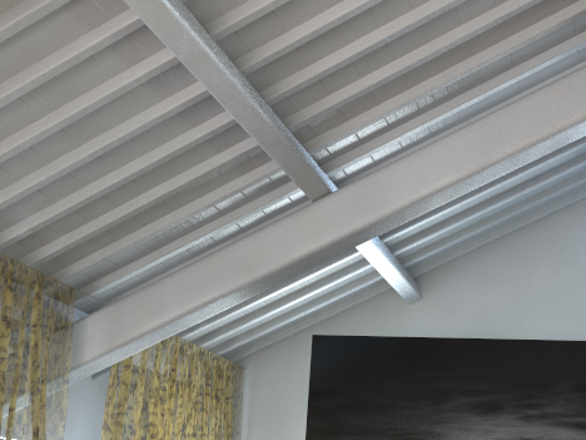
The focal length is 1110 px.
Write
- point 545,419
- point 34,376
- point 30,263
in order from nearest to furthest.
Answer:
point 30,263, point 545,419, point 34,376

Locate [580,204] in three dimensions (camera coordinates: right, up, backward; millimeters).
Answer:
(2459, 116, -9966)

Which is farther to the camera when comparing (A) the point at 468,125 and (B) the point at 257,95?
(A) the point at 468,125

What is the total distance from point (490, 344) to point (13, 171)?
3880mm

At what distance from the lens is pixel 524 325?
9808mm

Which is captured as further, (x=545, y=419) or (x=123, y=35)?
(x=545, y=419)

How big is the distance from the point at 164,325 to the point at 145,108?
73.1 inches

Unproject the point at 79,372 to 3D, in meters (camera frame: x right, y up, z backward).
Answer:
(-1.45, -1.04, -7.41)

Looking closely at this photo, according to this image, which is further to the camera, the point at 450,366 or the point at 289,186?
the point at 450,366

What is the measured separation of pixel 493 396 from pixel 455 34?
2.86 m

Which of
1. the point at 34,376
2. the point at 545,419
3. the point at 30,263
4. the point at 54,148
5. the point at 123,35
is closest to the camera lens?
the point at 123,35

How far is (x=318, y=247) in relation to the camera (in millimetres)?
7039

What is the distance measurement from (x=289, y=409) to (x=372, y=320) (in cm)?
111

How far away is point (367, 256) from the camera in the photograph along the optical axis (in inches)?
335

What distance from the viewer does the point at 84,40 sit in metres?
5.07

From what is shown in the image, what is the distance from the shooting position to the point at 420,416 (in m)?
8.16

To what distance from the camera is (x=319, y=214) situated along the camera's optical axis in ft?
23.2

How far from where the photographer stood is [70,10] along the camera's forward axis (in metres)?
4.89

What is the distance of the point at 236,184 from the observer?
7038 millimetres

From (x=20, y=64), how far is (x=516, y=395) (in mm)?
4526

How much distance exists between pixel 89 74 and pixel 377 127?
92.9 inches

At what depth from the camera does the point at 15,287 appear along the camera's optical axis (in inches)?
398

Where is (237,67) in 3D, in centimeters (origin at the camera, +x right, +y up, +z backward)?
(-29, 78, -579)
